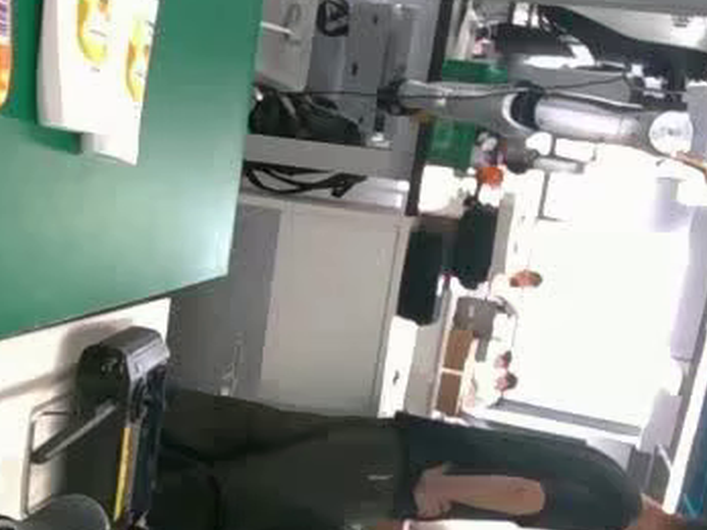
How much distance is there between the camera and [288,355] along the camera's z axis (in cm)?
254.7

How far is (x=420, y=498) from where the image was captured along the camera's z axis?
2266 mm

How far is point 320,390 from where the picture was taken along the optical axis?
8.366ft

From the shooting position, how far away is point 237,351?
2564mm

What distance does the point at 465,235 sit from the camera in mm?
2595

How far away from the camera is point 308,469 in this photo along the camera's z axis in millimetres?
2230

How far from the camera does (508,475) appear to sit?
87.81 inches

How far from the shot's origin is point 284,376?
8.381ft
